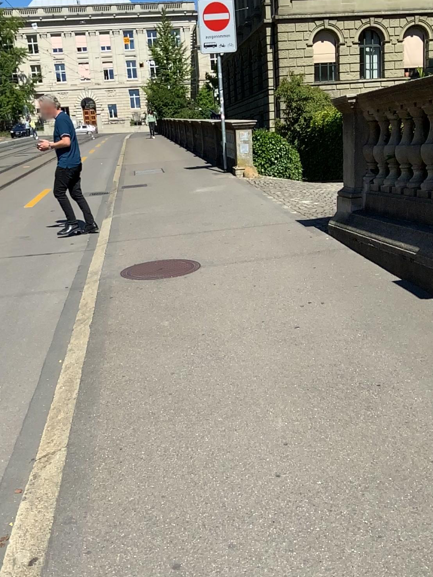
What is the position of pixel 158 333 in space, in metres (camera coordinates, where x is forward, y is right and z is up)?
(3.99, -0.37, -0.29)

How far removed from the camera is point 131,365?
3543 mm

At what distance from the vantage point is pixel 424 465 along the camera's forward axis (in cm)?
234

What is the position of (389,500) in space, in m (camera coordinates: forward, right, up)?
(2.16, 0.61, -0.74)

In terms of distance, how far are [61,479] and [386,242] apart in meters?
3.31

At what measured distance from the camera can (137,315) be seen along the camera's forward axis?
434cm

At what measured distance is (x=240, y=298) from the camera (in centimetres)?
449

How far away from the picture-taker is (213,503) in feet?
7.33

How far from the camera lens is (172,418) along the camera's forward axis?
2890 millimetres

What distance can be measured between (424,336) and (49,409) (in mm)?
2113

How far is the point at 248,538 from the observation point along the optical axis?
2031 millimetres

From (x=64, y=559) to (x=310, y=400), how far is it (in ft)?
4.45

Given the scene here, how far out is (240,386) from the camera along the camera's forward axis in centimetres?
315

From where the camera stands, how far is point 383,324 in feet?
12.5

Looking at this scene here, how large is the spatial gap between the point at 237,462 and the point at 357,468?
473mm

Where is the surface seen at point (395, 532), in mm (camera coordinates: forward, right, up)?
(1990, 580, -793)

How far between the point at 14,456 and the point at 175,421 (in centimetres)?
74
